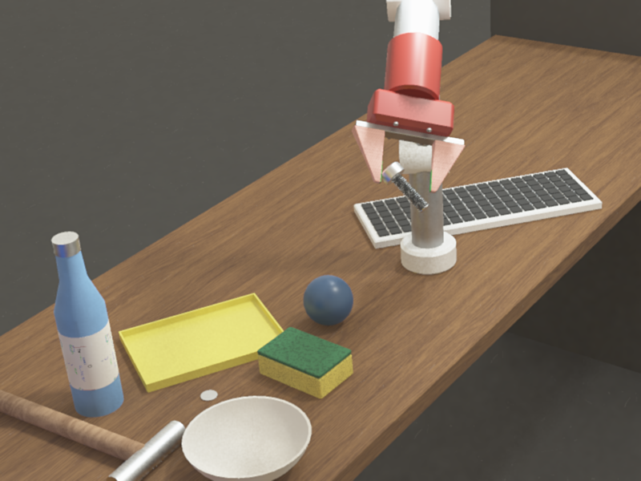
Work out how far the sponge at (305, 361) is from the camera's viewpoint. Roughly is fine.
From the lens, the sponge at (305, 361) is about 5 ft away.
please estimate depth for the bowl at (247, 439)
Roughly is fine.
Seen from the camera, the bowl at (247, 439) lies at a depth of 4 ft.
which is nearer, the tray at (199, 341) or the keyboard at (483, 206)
Checking the tray at (199, 341) against the keyboard at (483, 206), the one with less depth is the tray.
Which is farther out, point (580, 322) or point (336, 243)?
For point (580, 322) versus point (336, 243), the deeper object is point (580, 322).
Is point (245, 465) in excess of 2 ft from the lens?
Yes.
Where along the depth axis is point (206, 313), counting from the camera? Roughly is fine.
Measured from the camera, point (206, 313) is 5 ft away.
